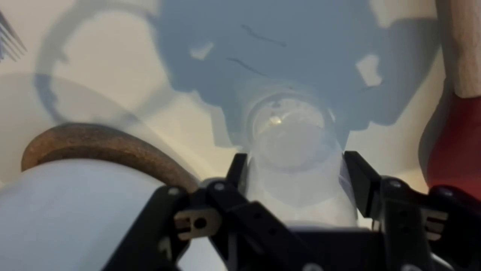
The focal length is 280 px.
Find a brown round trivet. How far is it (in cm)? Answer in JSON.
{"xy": [102, 139], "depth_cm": 20.9}
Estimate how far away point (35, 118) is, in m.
0.223
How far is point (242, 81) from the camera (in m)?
0.174
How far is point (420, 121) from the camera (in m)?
0.168
